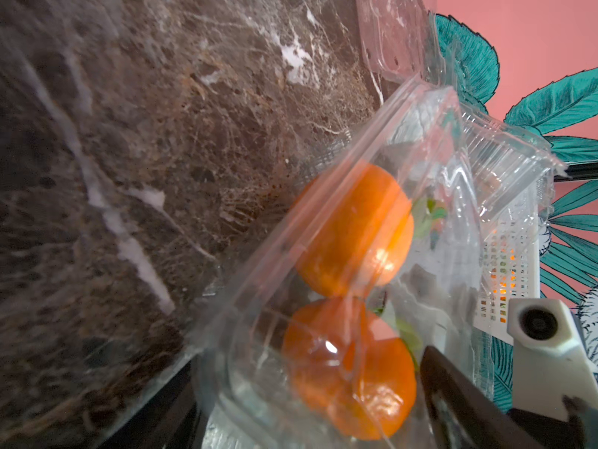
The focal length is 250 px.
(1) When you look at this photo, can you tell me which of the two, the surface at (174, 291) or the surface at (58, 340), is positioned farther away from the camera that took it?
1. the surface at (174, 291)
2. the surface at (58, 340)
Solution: 1. the surface at (174, 291)
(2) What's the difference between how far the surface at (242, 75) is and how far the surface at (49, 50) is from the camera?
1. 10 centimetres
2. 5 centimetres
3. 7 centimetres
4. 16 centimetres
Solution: 2. 5 centimetres
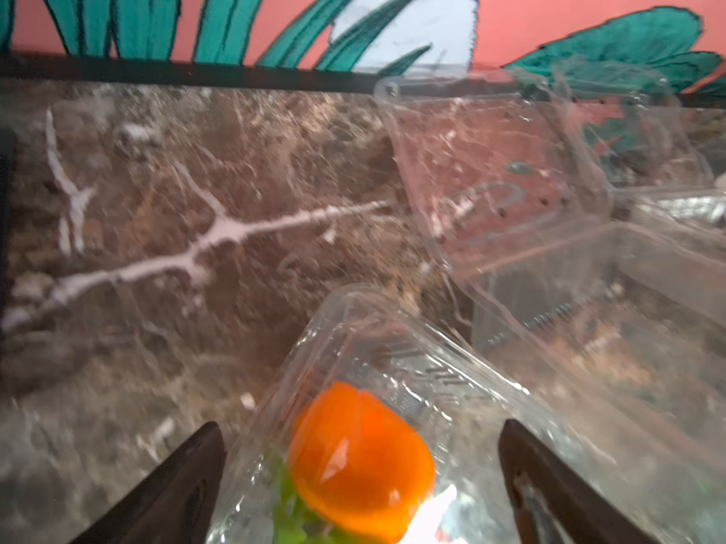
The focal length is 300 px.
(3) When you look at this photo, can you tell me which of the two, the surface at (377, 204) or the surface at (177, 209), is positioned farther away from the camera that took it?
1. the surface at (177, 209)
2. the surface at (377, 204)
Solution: 2. the surface at (377, 204)
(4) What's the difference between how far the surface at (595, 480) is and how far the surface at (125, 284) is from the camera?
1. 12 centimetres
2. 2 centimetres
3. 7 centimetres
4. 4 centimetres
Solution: 3. 7 centimetres
